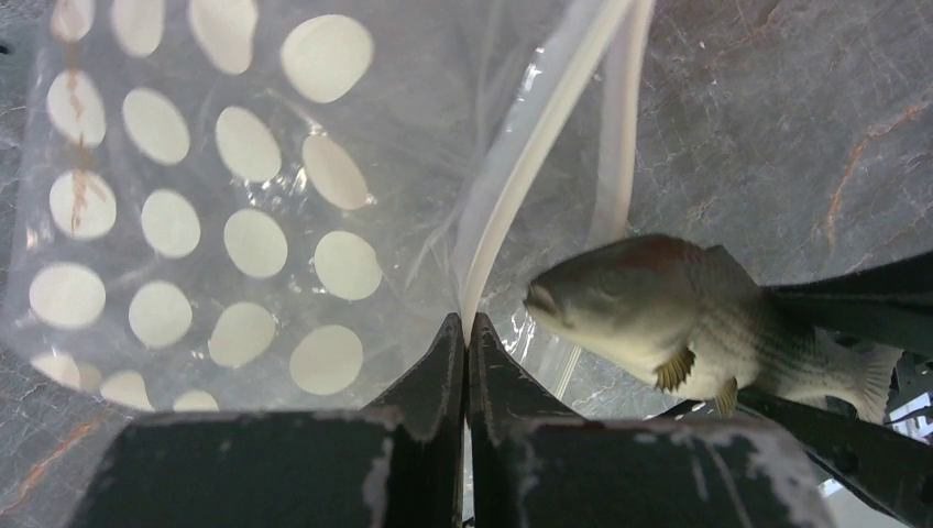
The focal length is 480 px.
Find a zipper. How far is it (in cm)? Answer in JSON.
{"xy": [529, 143], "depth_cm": 28.3}
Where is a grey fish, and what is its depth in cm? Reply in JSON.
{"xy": [660, 320], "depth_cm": 16.5}
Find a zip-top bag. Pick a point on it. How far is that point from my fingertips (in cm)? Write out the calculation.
Where the fingertips would meet: at (467, 325), depth ~ 14.9 cm
Zip-top bag: at (197, 220), depth ~ 25.4 cm
Forward = object depth - fingertip depth = 25.4 - 14.9 = 10.5 cm
Right of the fingertips ~ -14.7 cm
Down from the fingertips ~ -4.3 cm
Total distance = sqrt(forward**2 + right**2 + down**2) = sqrt(10.5**2 + (-14.7)**2 + (-4.3)**2) = 18.6 cm
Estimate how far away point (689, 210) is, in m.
0.31
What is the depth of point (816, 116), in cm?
31.7
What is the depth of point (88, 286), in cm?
24.5
